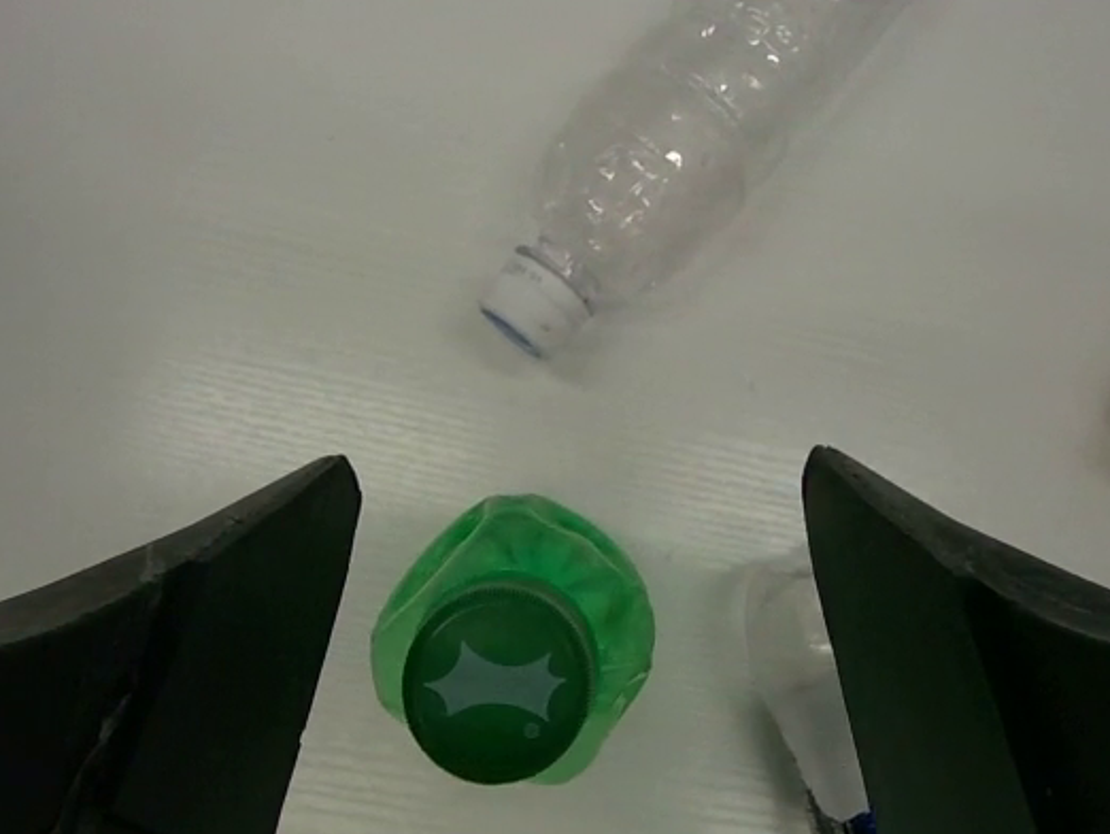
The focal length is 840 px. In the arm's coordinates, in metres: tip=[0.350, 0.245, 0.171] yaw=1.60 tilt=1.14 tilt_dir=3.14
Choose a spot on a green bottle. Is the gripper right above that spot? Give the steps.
Green bottle: pixel (515, 635)
Where the gripper would land: (574, 533)
Error right in the picture ≈ -0.010 m
Error up in the picture ≈ -0.027 m
Picture right, in the arm's axes = (cos(yaw), sin(yaw)) = (cos(1.60), sin(1.60)) = (-0.029, 1.000)
Picture up, in the arm's axes = (-sin(yaw), cos(yaw)) = (-1.000, -0.029)
Move = error right × picture right + error up × picture up = -0.010 × (-0.029, 1.000) + (-0.027) × (-1.000, -0.029) = (0.027, -0.009) m
New position = tip + move = (0.350, 0.245) + (0.027, -0.009) = (0.377, 0.236) m
Distance to move = √(0.027² + (-0.009)²) = 0.028 m
Lined up (within 0.02 m)? 0.028 ≥ 0.02, so no
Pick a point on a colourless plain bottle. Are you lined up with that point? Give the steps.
Colourless plain bottle: pixel (662, 152)
Where the gripper would land: (574, 533)
Error right in the picture ≈ 0.027 m
Error up in the picture ≈ 0.112 m
Picture right, in the arm's axes = (cos(yaw), sin(yaw)) = (cos(1.60), sin(1.60)) = (-0.029, 1.000)
Picture up, in the arm's axes = (-sin(yaw), cos(yaw)) = (-1.000, -0.029)
Move = error right × picture right + error up × picture up = 0.027 × (-0.029, 1.000) + 0.112 × (-1.000, -0.029) = (-0.113, 0.024) m
New position = tip + move = (0.350, 0.245) + (-0.113, 0.024) = (0.237, 0.269) m
Distance to move = √((-0.113)² + 0.024²) = 0.116 m
Lined up (within 0.02 m)? 0.116 ≥ 0.02, so no
